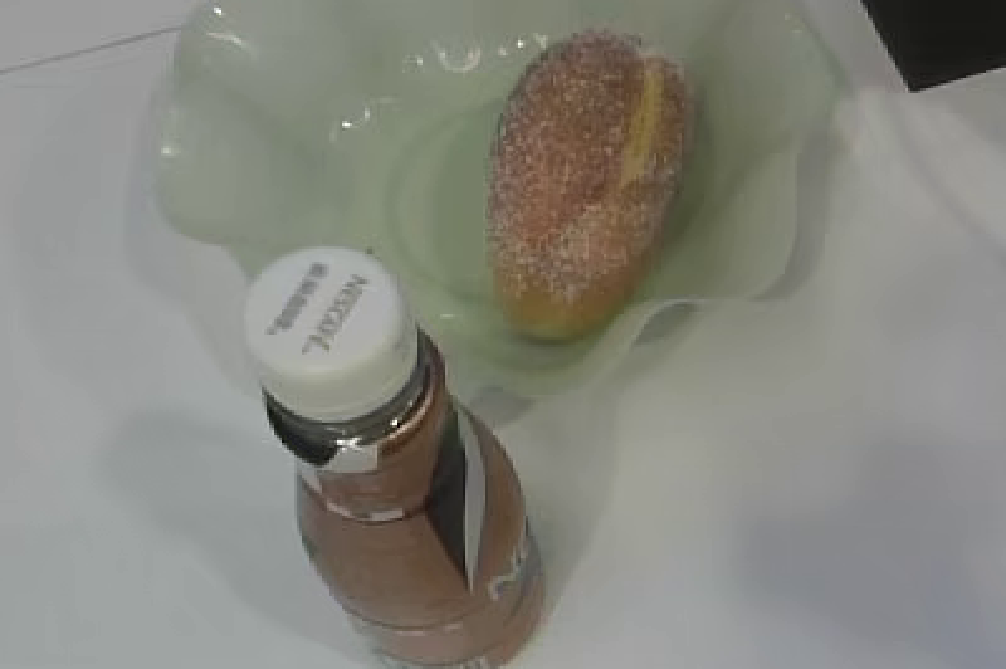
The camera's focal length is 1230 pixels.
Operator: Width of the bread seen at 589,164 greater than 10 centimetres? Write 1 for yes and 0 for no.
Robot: 0
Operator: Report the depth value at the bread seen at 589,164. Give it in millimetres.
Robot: Approximately 382 millimetres
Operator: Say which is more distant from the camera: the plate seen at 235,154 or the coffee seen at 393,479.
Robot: The plate
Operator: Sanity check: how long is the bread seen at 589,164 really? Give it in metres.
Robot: Approximately 0.102 metres
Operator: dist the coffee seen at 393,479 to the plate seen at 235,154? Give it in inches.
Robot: Approximately 7.6 inches
